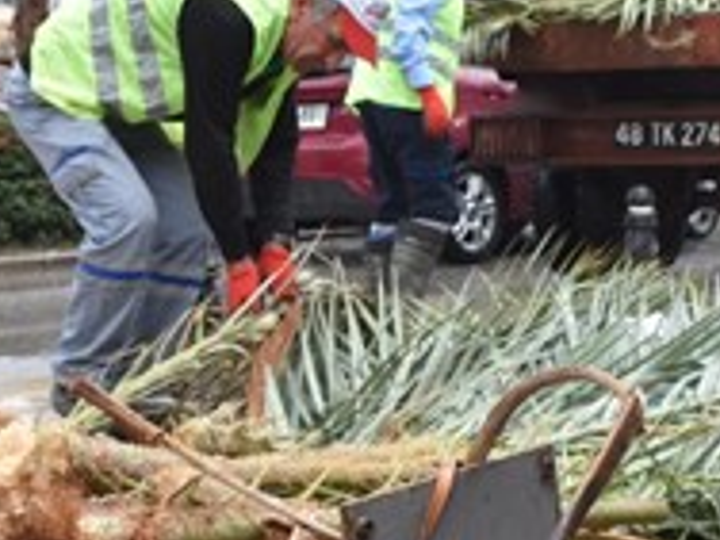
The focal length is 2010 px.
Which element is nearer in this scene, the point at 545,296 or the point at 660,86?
the point at 545,296

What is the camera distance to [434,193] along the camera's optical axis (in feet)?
29.8

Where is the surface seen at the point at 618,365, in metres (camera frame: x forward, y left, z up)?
(4.25, -0.55, -0.20)

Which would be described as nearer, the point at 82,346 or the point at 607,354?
the point at 607,354

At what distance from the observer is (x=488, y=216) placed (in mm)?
11963

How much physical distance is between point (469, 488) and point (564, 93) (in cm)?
852

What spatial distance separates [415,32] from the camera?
8.63 m

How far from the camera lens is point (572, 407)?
3.73m

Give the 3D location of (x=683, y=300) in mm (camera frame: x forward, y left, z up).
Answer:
(4935, -797, -75)

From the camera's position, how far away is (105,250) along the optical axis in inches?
203

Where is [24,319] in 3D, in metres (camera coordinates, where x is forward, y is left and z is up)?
(10.01, 1.66, -0.25)

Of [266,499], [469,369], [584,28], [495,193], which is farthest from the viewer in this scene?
[495,193]

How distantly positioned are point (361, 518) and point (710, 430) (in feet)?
4.74

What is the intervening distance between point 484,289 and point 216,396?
1.26 metres

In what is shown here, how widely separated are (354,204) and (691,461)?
8799mm

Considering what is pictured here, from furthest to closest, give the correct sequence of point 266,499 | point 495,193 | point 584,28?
point 495,193 → point 584,28 → point 266,499

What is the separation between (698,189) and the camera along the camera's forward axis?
1108cm

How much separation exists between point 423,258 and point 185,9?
399 centimetres

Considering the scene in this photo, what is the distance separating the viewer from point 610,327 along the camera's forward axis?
15.0 ft

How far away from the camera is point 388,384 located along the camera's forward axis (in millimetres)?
3971

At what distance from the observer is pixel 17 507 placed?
245cm

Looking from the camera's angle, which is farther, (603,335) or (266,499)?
(603,335)

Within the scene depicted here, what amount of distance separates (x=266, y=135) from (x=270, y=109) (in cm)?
13
